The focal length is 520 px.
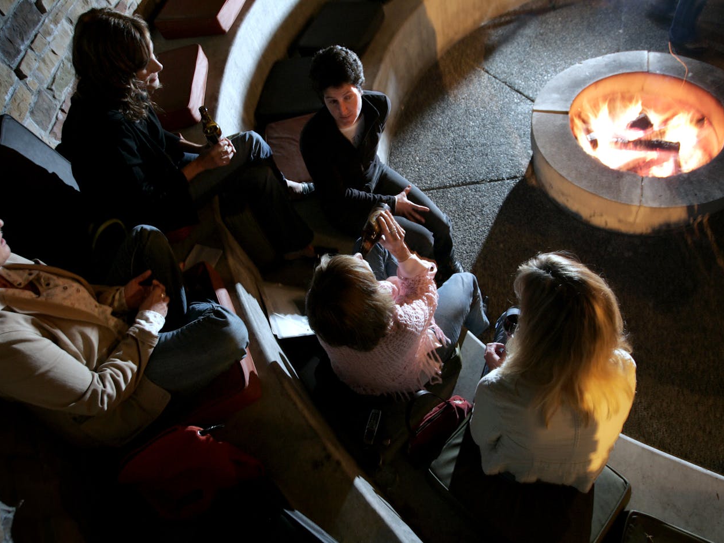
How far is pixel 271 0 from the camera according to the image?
3929 millimetres

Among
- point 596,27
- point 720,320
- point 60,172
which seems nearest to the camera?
point 60,172

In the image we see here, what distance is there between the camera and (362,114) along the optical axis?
2870 mm

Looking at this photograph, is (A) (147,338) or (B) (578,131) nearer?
(A) (147,338)

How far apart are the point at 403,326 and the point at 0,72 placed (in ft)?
7.87

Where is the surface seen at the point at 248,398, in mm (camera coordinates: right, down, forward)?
(-479, 536, 2173)

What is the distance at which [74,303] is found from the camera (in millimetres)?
1914

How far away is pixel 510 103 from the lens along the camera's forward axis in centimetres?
424

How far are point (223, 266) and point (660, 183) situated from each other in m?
2.66

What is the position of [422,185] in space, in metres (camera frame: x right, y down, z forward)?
(0.45, -0.64, 3.85)

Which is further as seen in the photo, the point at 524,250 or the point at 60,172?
the point at 524,250

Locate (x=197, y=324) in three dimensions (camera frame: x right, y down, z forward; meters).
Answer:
(-0.67, 0.22, 2.09)

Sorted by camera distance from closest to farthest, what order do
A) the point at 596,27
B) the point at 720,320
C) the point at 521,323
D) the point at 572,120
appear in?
the point at 521,323
the point at 720,320
the point at 572,120
the point at 596,27

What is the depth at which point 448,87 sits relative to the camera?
443cm

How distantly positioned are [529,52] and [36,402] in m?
4.55

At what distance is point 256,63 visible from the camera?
3.79 meters

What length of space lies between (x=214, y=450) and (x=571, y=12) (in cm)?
500

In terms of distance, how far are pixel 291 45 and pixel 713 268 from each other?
3454mm

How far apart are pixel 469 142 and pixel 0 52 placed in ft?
9.95

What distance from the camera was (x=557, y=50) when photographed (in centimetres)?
457

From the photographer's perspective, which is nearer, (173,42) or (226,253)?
(226,253)

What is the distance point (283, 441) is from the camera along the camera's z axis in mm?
2175

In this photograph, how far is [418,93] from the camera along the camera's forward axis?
14.5ft
